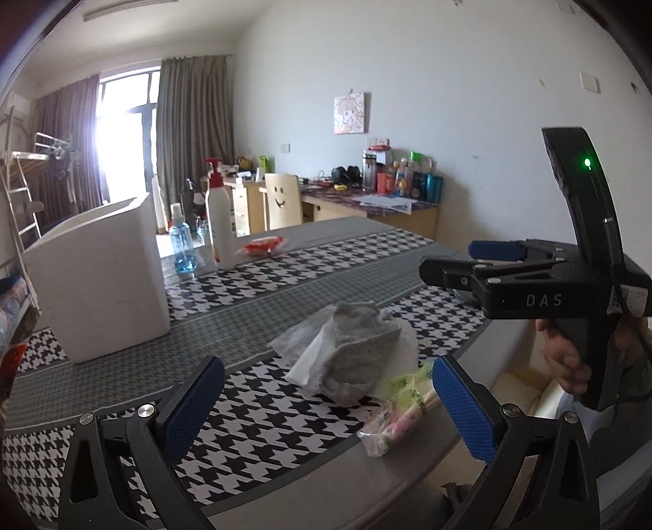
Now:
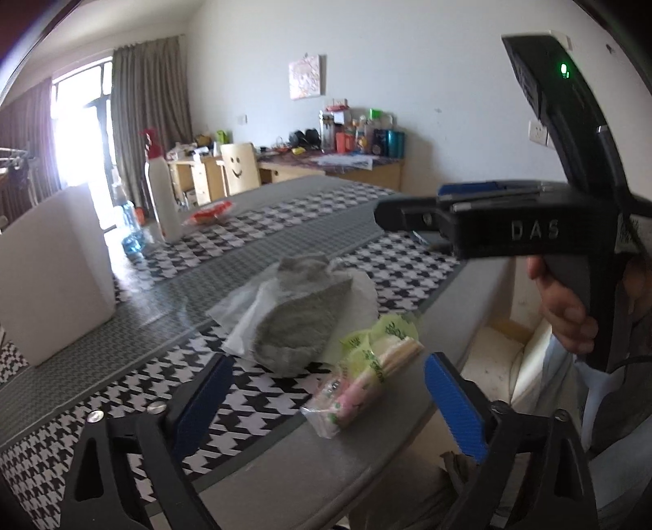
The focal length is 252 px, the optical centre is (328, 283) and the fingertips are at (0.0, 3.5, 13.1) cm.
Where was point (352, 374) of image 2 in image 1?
[400, 407]
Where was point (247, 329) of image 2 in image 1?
[313, 365]
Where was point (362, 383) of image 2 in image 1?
[410, 414]
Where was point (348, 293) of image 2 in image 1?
[396, 341]
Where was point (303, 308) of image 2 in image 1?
[361, 351]
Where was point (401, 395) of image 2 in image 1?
[434, 427]
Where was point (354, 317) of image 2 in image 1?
[399, 361]
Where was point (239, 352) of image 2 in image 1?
[302, 383]
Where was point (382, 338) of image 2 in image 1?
[423, 380]
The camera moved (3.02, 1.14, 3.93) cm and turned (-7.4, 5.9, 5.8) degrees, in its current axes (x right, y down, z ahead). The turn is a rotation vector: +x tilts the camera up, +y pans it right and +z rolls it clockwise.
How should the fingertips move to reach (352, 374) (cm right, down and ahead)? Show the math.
Match in image 1: (400, 407)
Lens distortion: too large to triangulate
Depth by eye ≈ 14.3 cm
Right of the camera ≈ 1.5 cm
Down from the camera ≈ 5.4 cm
From the fingertips = (right, down, depth) - fingertips = (1.5, 5.4, 14.3) - (0.0, 3.5, 13.1) = (1.5, 1.9, 1.2) cm
Would the fingertips close on that exact spot? no
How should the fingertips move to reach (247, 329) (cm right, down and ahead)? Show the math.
Match in image 1: (313, 365)
Lens distortion: too large to triangulate
Depth by eye ≈ 17.2 cm
Right of the camera ≈ -5.8 cm
Down from the camera ≈ 3.3 cm
From the fingertips = (right, down, depth) - fingertips = (-5.8, 3.3, 17.2) - (0.0, 3.5, 13.1) = (-5.8, -0.2, 4.1) cm
Would the fingertips close on that exact spot? no
